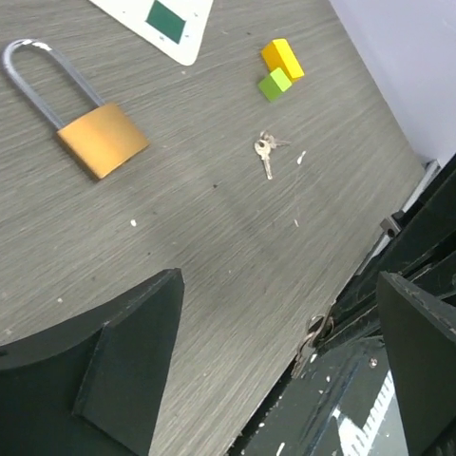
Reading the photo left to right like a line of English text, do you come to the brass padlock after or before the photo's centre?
Before.
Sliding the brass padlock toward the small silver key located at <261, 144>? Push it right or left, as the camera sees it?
Right.
